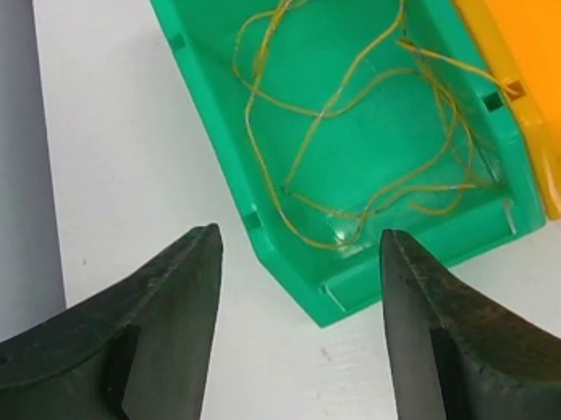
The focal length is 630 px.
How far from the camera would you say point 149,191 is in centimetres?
36.3

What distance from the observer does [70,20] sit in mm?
381

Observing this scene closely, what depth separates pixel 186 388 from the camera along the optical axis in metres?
0.12

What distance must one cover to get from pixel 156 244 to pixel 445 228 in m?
0.16

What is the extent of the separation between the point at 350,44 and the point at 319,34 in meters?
0.02

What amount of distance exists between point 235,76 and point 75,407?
11.04 inches

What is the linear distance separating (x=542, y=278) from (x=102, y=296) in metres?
0.26

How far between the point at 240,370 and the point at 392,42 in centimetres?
19.3

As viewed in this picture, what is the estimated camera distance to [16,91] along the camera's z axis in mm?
387

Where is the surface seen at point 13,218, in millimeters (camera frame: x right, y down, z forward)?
(-149, 4, 366)

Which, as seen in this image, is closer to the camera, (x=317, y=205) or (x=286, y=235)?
(x=286, y=235)

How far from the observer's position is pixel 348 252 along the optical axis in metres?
0.33

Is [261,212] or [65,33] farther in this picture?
[65,33]

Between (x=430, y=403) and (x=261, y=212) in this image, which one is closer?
(x=430, y=403)

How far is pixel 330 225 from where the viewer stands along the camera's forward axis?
13.20 inches

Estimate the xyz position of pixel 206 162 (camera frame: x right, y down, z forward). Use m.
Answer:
(-0.041, -0.027, 0.355)

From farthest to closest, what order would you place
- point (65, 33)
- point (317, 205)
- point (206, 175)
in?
point (65, 33) → point (206, 175) → point (317, 205)

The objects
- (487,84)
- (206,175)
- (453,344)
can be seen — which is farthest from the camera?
(206,175)

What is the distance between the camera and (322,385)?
333 millimetres

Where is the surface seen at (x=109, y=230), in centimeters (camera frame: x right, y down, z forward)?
(-9.7, 1.1, 36.7)

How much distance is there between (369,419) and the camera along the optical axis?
32.7cm

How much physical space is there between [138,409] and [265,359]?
0.26 meters

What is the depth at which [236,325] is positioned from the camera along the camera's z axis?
1.134 ft
